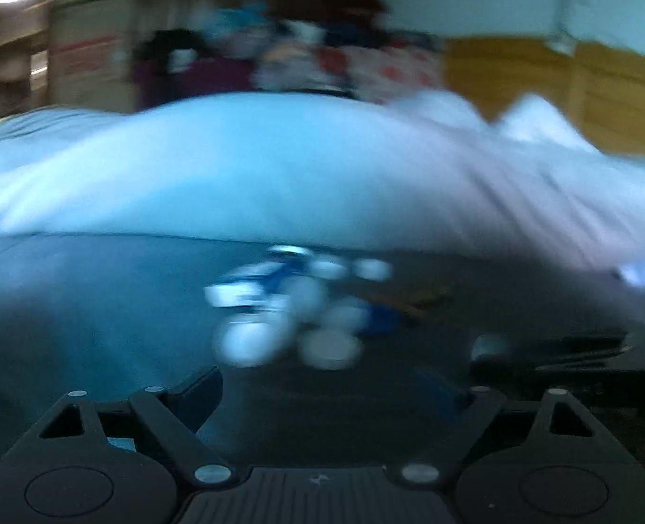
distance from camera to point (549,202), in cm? 44
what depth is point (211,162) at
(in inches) 17
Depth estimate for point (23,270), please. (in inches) 13
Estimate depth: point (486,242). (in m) 0.43
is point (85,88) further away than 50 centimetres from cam Yes
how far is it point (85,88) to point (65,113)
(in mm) 785
